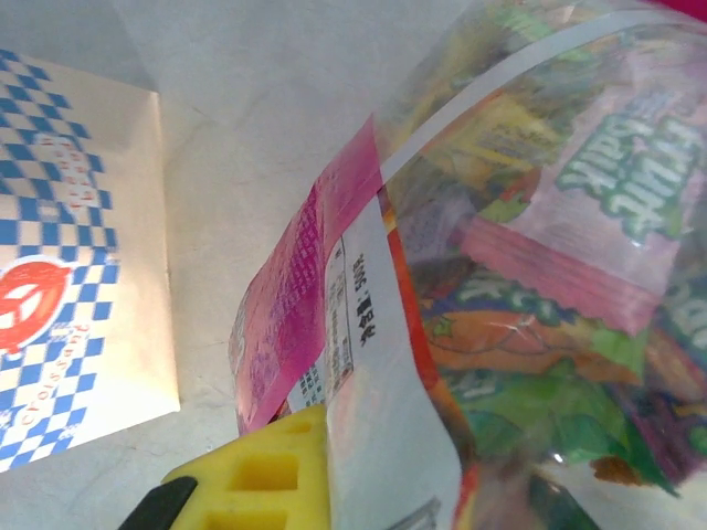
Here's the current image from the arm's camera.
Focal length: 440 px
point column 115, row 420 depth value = 30.7 centimetres
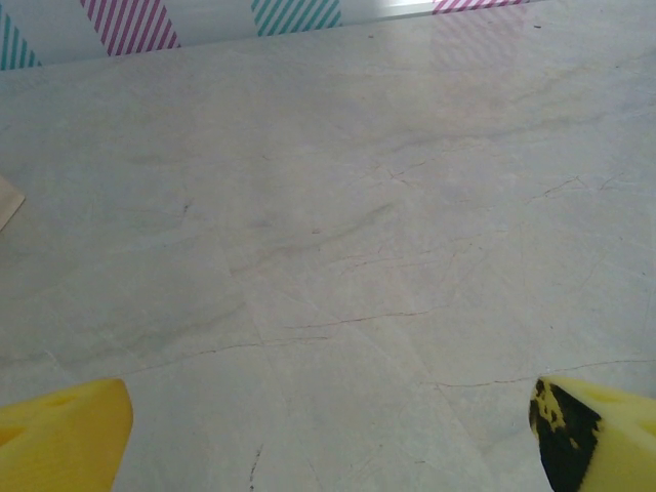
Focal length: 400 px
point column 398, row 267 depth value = 19.7 centimetres
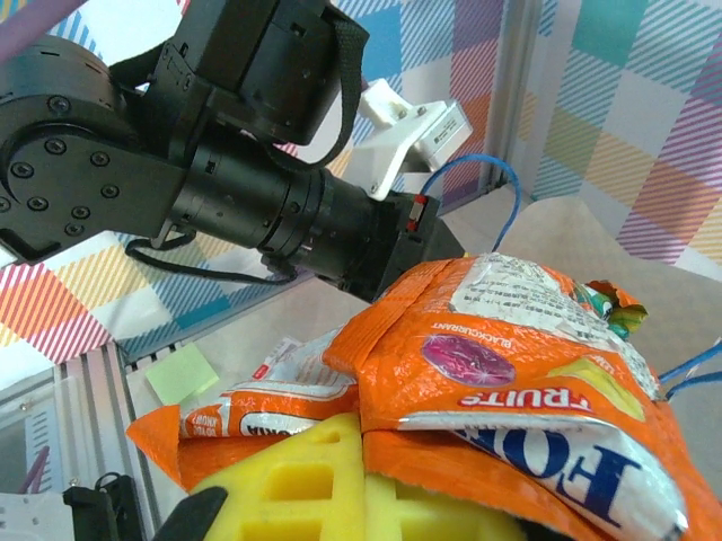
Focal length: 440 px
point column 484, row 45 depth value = 66.3 centimetres
